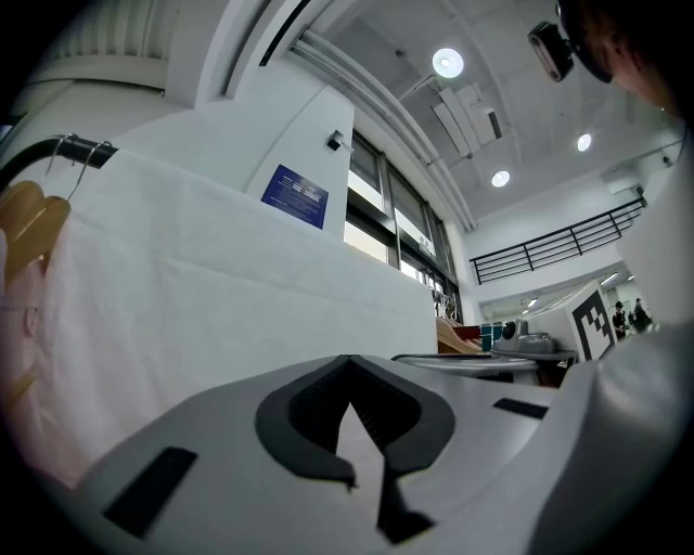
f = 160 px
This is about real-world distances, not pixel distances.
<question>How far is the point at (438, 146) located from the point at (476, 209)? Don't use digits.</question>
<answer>two hundred fifty-nine centimetres</answer>
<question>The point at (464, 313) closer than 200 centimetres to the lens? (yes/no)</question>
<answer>no</answer>
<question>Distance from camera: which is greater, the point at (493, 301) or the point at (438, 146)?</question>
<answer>the point at (493, 301)</answer>
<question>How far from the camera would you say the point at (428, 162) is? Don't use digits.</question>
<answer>two hundred eighty centimetres</answer>
